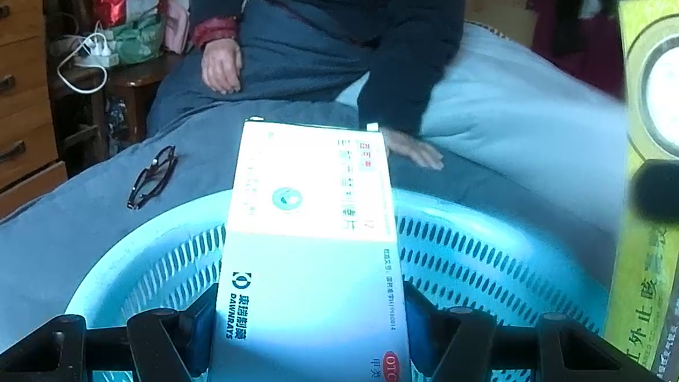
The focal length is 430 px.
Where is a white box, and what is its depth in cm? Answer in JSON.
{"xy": [309, 309], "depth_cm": 11.6}
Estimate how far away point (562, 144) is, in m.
0.61
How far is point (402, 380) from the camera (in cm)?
10.5
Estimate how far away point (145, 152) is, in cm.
62.9
